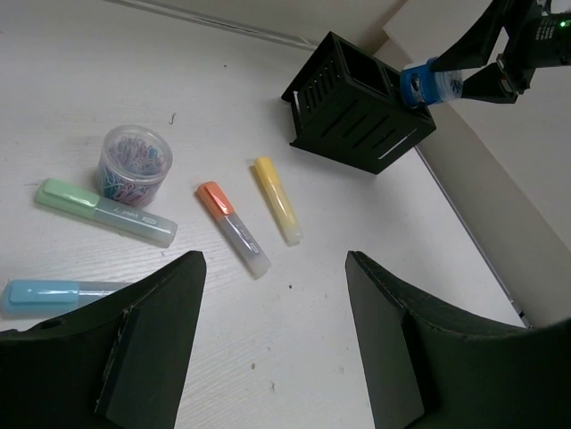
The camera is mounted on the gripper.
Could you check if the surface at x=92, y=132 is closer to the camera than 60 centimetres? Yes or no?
yes
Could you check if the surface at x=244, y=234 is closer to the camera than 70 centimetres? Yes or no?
yes
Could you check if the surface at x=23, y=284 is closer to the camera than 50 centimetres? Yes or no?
yes
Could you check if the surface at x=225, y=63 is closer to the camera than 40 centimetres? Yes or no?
no
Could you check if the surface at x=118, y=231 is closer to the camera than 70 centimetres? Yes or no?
yes
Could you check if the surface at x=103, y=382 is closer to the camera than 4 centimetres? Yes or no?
no
